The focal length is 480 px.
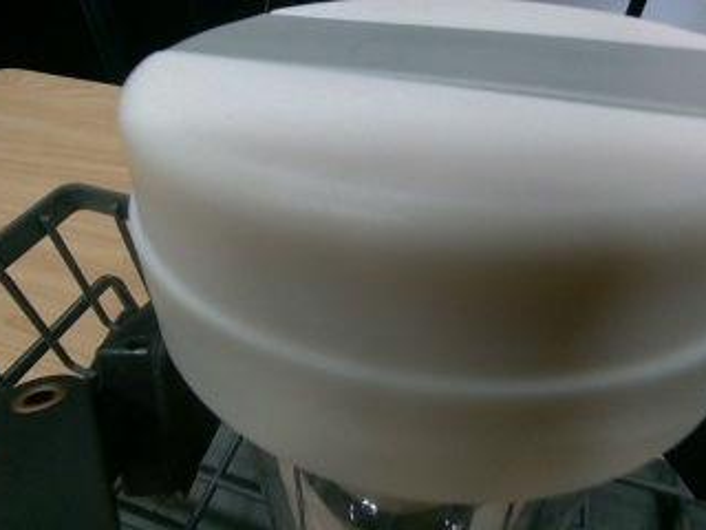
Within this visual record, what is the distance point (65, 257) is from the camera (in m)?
0.161

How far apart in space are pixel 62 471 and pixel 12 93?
50.6cm

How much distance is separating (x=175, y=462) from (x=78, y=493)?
25 mm

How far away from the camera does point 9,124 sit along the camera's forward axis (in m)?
0.399

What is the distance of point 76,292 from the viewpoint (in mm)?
265

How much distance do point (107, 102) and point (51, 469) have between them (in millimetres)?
445

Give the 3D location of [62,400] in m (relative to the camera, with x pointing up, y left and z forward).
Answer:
(-0.018, 0.039, 0.065)

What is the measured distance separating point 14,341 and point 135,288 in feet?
0.199

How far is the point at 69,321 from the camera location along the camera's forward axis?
0.566ft

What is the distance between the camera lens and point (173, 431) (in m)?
0.075

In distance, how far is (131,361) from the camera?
71 mm

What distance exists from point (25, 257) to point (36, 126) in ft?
0.553

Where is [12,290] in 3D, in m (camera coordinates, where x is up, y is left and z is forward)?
(-0.008, 0.102, 0.146)

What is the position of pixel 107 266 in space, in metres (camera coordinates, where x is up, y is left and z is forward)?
(-0.001, 0.142, 0.280)

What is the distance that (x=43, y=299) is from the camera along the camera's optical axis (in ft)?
0.859

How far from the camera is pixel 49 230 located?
0.503ft

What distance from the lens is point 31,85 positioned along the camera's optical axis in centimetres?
45.3
